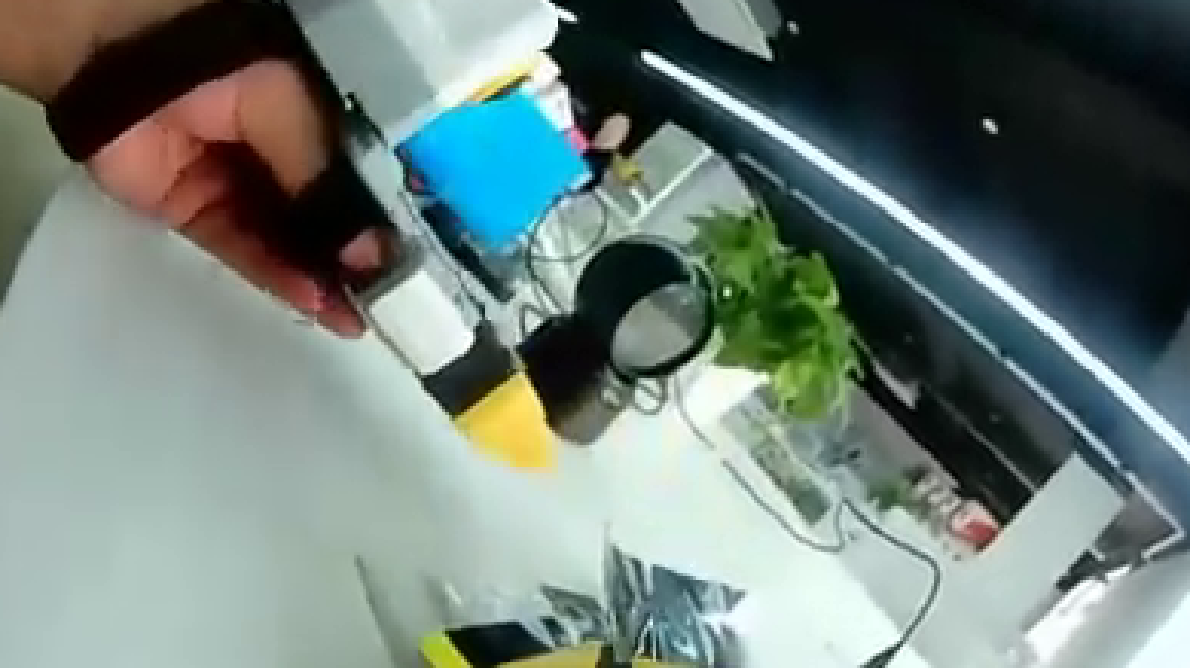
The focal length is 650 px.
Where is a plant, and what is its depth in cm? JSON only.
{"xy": [779, 318], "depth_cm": 90.4}
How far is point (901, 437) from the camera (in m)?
5.151
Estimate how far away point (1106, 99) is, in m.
2.069
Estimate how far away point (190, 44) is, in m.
0.125
